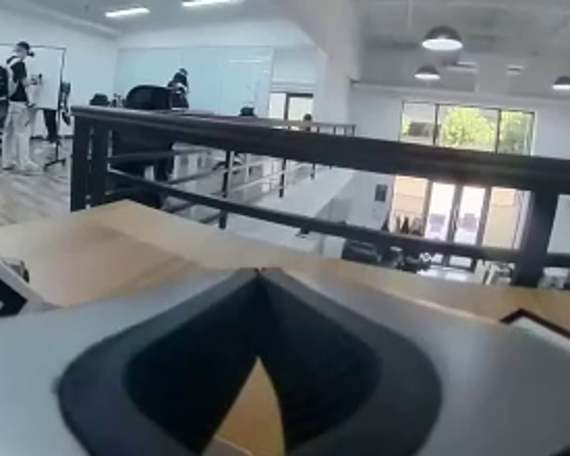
What's the range from the camera to the point at (50, 108) (feet)? No need to be exact. I'd say 11 feet.
Now find how far the point at (365, 104) is from the point at (50, 108). Give it in feet. No need to be exact. About 17 feet apart.
how about the point at (127, 115), is it farther than 4 feet from the camera no
Work out how far the point at (127, 115) is from the point at (454, 287). Give it in feet. No need to be exact. ~4 feet
Work out how far the point at (19, 218) is from the camera's viewpoint. Give it in feet. No need to be exact. The camera is 7 feet from the point at (19, 218).
